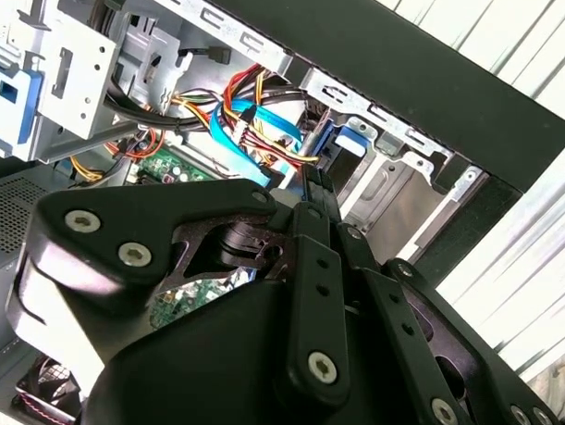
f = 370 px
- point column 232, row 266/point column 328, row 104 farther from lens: point column 328, row 104
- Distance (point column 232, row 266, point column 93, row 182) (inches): 13
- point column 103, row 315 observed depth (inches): 3
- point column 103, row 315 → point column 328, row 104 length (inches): 6
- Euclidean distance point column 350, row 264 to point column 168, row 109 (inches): 10
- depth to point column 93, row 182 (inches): 15
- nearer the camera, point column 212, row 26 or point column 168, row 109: point column 212, row 26
